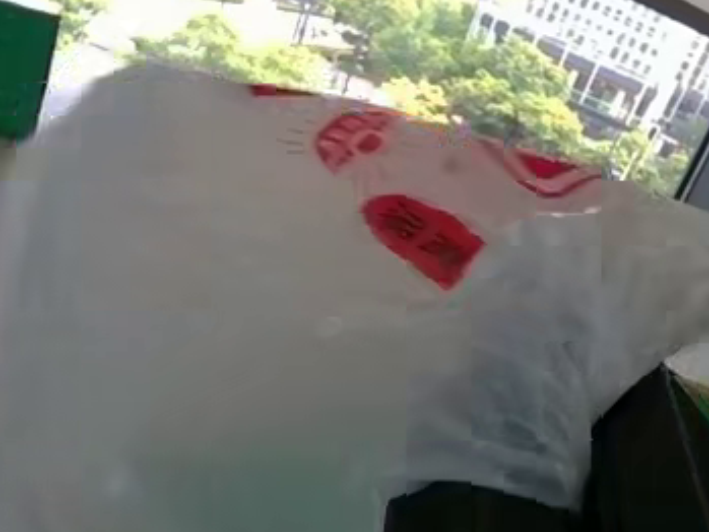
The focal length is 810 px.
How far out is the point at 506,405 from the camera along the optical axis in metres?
0.070

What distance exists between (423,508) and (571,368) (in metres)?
0.018

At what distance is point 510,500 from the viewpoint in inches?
2.55

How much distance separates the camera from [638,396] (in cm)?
7.0

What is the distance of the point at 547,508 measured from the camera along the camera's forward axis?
0.211ft

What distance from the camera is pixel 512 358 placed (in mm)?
72

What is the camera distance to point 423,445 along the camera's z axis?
0.069 metres

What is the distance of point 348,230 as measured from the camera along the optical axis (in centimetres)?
17.0

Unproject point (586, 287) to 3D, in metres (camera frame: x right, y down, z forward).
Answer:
(0.021, 0.002, 0.072)

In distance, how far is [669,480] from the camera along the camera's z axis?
0.062 meters

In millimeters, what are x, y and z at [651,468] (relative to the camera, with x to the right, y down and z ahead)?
(24, 17, 63)

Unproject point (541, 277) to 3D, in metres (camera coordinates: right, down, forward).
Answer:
(0.018, 0.001, 0.075)

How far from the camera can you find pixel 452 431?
0.070m
